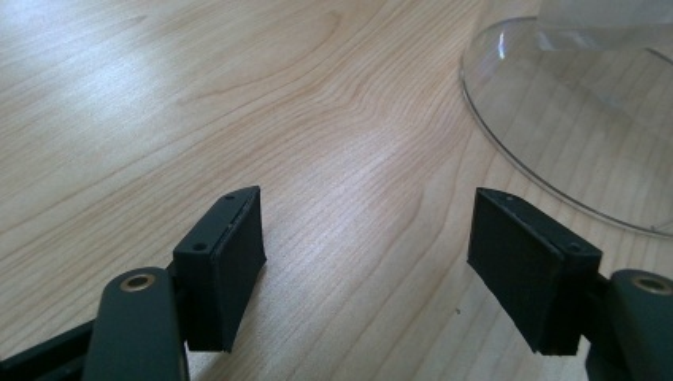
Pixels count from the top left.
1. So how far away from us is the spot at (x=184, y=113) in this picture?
0.134 meters
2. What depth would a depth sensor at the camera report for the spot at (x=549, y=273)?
0.068 meters
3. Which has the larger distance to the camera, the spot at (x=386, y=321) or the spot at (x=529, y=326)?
the spot at (x=386, y=321)
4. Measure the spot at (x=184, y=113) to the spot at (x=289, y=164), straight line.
0.047 meters
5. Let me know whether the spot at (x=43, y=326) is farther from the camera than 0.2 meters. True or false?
false
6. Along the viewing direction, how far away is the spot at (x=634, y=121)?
0.162 meters
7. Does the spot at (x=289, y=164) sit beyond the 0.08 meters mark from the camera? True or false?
true
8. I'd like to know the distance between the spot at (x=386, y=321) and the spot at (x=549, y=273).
0.049 meters
